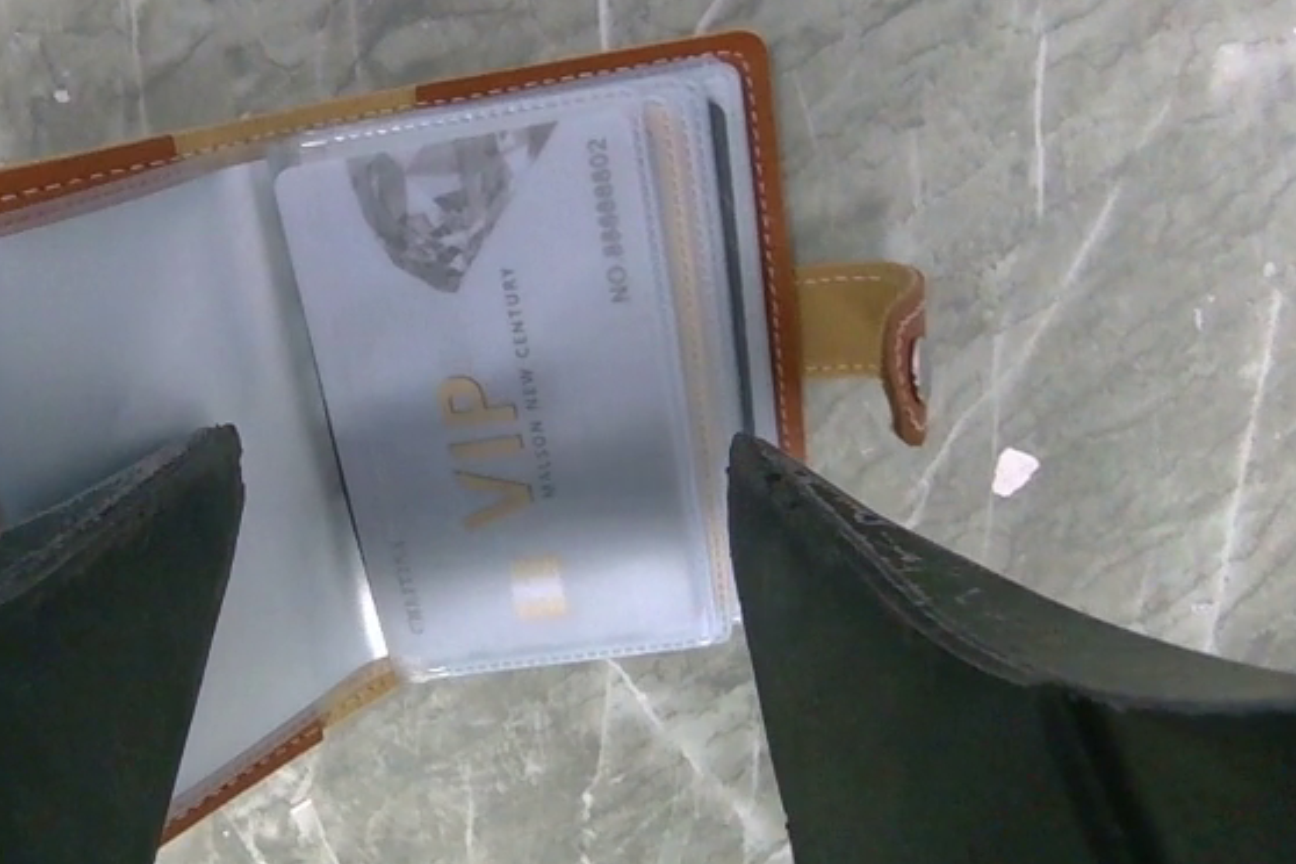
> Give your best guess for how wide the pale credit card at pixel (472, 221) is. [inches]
Somewhere near 2.2 inches.
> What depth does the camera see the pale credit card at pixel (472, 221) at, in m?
The pale credit card at pixel (472, 221) sits about 0.150 meters away.
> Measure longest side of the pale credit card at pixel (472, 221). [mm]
That's around 91 millimeters.
